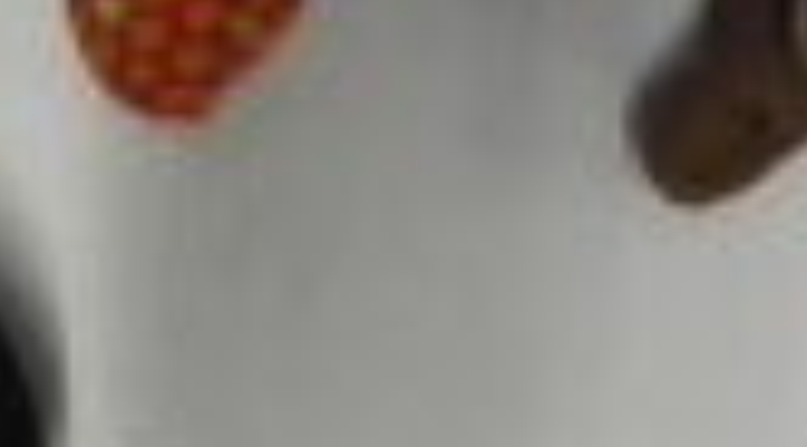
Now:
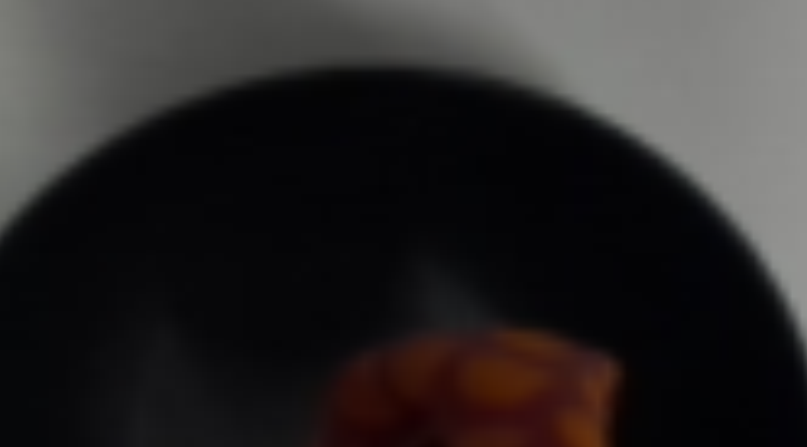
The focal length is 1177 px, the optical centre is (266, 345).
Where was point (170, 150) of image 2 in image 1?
out of view
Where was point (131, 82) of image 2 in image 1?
out of view
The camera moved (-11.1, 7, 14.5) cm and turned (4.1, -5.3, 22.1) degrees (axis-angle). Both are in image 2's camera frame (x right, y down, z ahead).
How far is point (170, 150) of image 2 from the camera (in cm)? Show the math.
Same point in image 1: out of view, so can't triangulate
Depth ≈ 20.7 cm
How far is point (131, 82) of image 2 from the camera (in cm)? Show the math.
Same point in image 1: out of view, so can't triangulate
Depth ≈ 25.9 cm
